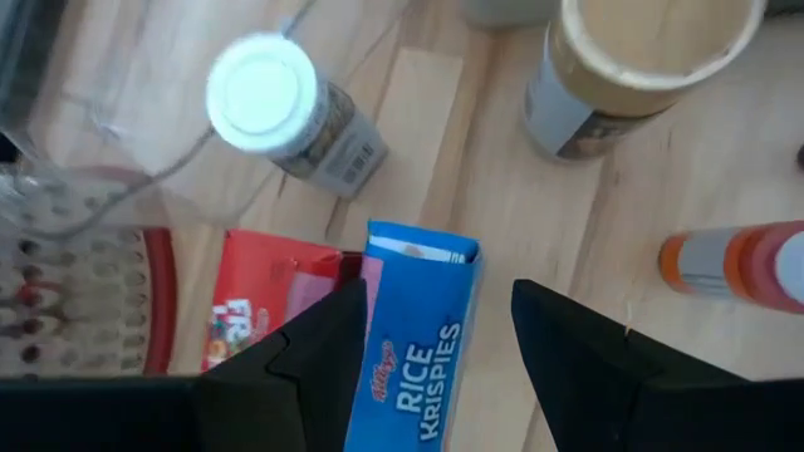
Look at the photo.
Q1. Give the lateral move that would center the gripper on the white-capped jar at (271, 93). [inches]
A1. left: 2.3 inches

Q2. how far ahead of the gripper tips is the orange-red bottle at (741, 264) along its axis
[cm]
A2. 4.8 centimeters

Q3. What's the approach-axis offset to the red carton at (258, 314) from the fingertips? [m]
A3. 0.014 meters

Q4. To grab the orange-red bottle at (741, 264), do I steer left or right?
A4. right

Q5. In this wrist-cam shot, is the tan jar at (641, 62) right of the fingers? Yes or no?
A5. yes

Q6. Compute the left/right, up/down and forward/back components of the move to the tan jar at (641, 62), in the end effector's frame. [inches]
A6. right: 2.5 inches, up: 2.4 inches, forward: 1.7 inches

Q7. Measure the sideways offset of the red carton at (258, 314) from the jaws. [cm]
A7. left: 5.6 centimeters

